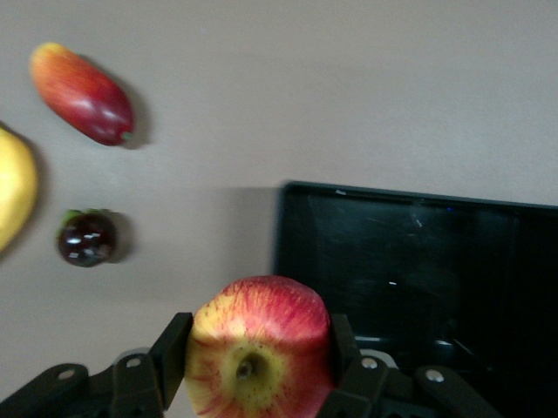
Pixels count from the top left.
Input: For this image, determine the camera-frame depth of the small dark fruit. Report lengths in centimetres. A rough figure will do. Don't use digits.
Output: thirty-five centimetres
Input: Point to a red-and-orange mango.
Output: (82,93)
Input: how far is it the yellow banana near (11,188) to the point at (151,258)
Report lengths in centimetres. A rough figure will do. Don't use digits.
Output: sixteen centimetres
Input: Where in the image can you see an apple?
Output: (257,344)
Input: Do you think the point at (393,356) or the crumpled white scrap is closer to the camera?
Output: crumpled white scrap not found
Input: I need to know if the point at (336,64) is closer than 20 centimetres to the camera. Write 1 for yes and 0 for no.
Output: 0
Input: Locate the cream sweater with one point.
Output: cream sweater not found
